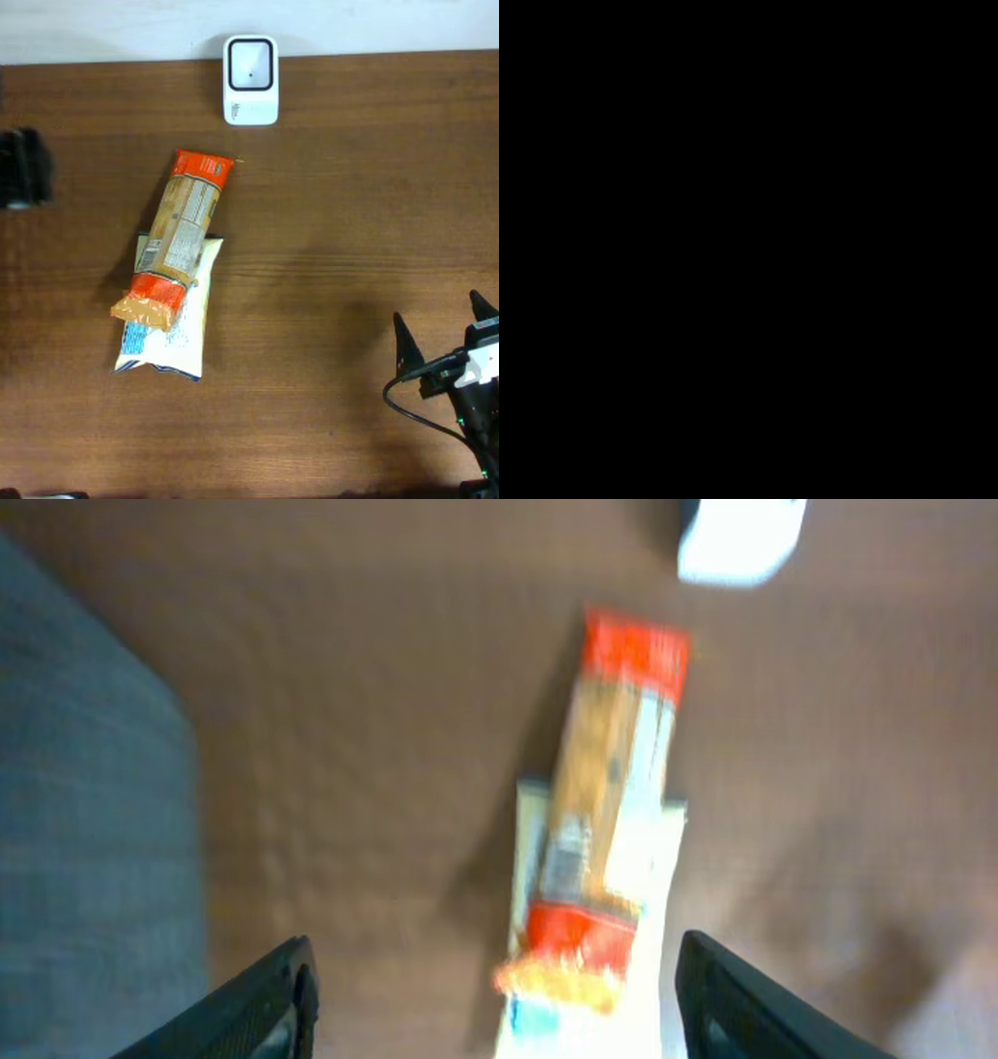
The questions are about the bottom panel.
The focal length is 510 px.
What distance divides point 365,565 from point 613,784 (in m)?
0.293

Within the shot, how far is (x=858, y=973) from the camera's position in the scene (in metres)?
0.447

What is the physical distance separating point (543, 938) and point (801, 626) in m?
0.399

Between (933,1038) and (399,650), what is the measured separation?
58.0cm

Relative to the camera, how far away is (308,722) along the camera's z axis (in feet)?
1.414

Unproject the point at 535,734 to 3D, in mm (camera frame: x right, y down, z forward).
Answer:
(33, -39, 451)

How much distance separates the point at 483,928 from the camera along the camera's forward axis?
41.9 centimetres

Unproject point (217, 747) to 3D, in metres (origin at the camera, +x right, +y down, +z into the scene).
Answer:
(-0.231, -0.026, 0.419)

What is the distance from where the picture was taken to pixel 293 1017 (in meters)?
0.087

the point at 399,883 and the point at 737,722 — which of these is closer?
the point at 399,883

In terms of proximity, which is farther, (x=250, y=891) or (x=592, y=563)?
(x=592, y=563)

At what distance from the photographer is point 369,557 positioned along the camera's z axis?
0.462 m

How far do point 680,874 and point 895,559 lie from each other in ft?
1.351

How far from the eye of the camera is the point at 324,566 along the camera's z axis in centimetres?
45.5

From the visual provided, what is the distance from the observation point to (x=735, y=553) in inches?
17.19

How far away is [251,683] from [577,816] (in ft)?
0.959

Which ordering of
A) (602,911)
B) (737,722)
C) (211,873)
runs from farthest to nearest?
1. (737,722)
2. (211,873)
3. (602,911)

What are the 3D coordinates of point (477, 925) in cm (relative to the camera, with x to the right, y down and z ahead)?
(-1.7, 12.0, 41.8)

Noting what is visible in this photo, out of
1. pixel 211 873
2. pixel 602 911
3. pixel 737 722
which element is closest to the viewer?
pixel 602 911

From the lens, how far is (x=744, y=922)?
443 mm

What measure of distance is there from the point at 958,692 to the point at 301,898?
0.653 meters

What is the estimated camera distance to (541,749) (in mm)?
449

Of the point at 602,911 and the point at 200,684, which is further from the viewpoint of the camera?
the point at 200,684
